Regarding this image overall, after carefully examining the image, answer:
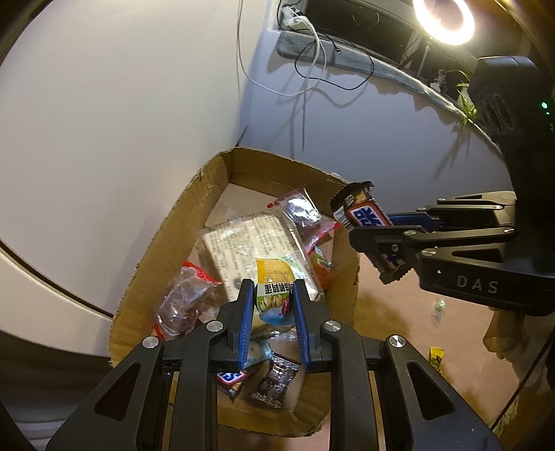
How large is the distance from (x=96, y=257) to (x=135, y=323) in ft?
0.21

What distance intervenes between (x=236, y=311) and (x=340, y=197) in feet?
0.38

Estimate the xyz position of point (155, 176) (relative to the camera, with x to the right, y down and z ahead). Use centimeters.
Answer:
(-13.2, -5.8, 20.5)

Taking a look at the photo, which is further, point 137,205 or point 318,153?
point 318,153

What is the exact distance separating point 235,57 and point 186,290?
1.312 feet

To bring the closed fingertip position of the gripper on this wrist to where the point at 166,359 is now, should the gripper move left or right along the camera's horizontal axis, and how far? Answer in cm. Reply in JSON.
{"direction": "left", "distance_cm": 3.9}

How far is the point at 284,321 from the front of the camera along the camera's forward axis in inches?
4.27

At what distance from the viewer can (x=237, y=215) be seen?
25.4 centimetres

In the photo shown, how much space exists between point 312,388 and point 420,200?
848 millimetres

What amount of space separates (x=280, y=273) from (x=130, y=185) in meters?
0.16

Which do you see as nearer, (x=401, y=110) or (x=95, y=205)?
(x=95, y=205)

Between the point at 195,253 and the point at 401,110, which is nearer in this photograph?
the point at 195,253

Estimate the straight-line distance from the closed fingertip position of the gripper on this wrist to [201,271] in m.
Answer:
0.08

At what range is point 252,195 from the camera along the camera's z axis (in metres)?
0.28

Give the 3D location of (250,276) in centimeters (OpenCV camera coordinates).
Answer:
(-2.1, 4.2, 18.0)

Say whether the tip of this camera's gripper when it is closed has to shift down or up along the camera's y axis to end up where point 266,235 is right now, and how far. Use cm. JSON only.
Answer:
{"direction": "up", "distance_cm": 2.8}

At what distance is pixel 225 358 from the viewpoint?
0.06 meters

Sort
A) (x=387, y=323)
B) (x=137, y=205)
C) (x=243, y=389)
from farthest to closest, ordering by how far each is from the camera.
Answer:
(x=387, y=323)
(x=137, y=205)
(x=243, y=389)

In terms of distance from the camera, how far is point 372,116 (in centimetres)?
52.2

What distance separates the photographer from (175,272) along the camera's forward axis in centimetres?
19.5

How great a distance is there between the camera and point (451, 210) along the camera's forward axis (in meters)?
0.11

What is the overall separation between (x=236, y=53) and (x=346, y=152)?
47.6cm

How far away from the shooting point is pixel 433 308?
23.0 cm

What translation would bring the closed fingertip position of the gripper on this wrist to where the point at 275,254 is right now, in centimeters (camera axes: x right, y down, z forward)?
(0.1, -1.1, 6.2)

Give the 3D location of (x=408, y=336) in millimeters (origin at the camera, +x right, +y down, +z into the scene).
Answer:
(171, 137, 204)

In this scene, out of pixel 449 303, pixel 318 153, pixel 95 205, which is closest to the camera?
pixel 95 205

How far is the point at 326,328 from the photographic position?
7.4cm
